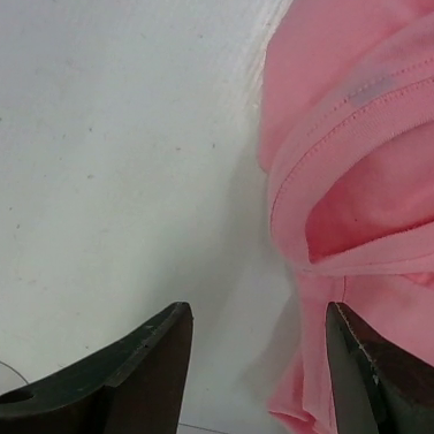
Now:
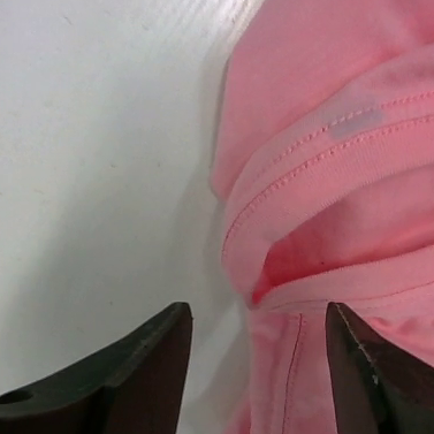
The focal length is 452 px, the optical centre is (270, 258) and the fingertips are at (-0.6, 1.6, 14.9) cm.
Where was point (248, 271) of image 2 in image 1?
[293, 237]
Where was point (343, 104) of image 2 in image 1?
[359, 76]
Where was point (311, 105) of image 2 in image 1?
[333, 81]
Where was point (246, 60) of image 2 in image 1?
[280, 51]
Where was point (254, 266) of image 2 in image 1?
[298, 231]
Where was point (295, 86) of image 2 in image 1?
[319, 67]
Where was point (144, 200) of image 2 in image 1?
[203, 177]
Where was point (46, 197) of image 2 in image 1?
[126, 176]
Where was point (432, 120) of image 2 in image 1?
out of view
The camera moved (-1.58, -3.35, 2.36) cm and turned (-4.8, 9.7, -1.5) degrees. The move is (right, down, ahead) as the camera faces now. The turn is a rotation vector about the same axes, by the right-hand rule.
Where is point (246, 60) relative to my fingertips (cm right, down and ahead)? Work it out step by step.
Same point in image 1: (280, 51)
Lens distortion: small
Without the rotation = (280, 51) rotated by (4.8, -9.7, 1.5) degrees = (208, 0)
Shift in y = 0 − 60 = -60 px
Pixels from centre = 0 − 258 = -258 px
Depth = (focal length × move down − pixels from centre × move ahead) / shift = (452 × (-3.35) − (-258) × 2.36) / (-60) = (-1514.2 − (-608.88)) / (-60) = -905.32 / (-60) = 15.1 cm
Right of the camera = (x − centre x) × depth / focal length = (246 − 270) × 15.1 / 452 = -0.8 cm
Down from the camera = (y − centre y) × depth / focal length = (60 − 258) × 15.1 / 452 = -6.6 cm
From the fingertips = (right, down, depth) − fingertips = (-0.8, -6.6, 15.1) − (-0.6, 1.6, 14.9) = (-0.2, -8.2, 0.2) cm
Would the fingertips close on that exact spot? no
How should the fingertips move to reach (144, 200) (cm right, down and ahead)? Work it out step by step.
Same point in image 1: (203, 177)
Lens distortion: small
Without the rotation = (203, 177) rotated by (4.8, -9.7, 1.5) degrees = (123, 130)
Shift in y = 130 − 200 = -70 px
Pixels from centre = 130 − 258 = -128 px
Depth = (focal length × move down − pixels from centre × move ahead) / shift = (452 × (-3.35) − (-128) × 2.36) / (-70) = (-1514.2 − (-302.08)) / (-70) = -1212.12 / (-70) = 17.3 cm
Right of the camera = (x − centre x) × depth / focal length = (144 − 270) × 17.3 / 452 = -4.8 cm
Down from the camera = (y − centre y) × depth / focal length = (200 − 258) × 17.3 / 452 = -2.2 cm
From the fingertips = (right, down, depth) − fingertips = (-4.8, -2.2, 17.3) − (-0.6, 1.6, 14.9) = (-4.2, -3.8, 2.4) cm
Would the fingertips close on that exact spot? no
